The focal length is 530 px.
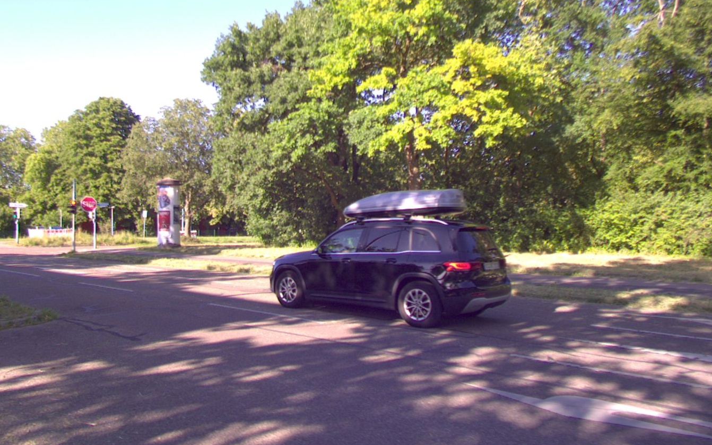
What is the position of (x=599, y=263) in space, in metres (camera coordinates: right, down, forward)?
(7.97, 1.31, 18.75)

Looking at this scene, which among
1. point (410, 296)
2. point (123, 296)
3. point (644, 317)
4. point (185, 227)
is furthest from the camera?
point (185, 227)

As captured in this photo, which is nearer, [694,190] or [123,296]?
[123,296]

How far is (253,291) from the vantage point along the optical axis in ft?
41.0

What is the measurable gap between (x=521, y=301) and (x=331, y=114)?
45.6 feet

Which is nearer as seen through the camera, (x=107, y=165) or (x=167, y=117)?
(x=167, y=117)

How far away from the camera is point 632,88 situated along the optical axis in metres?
23.1

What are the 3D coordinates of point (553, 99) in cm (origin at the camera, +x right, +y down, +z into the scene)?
(913, -562, 2625)

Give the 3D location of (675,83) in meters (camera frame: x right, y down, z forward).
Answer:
(12.35, -5.31, 22.44)

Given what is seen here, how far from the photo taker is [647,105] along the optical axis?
26265mm

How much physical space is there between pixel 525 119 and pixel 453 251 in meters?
11.1

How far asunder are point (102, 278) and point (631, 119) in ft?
76.4

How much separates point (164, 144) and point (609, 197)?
29373mm

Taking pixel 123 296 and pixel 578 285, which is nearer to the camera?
pixel 123 296

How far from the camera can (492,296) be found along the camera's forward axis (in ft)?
25.0

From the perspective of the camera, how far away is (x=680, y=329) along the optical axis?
8661 millimetres

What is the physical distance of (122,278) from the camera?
15.8 m

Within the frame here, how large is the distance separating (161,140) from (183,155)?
1967 mm

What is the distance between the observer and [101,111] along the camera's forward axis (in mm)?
62990

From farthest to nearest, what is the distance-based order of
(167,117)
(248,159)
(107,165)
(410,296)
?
(107,165) > (167,117) > (248,159) > (410,296)

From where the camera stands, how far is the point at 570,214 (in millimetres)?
26299

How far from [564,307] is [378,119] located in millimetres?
10814

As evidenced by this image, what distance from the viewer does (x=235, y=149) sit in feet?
78.3
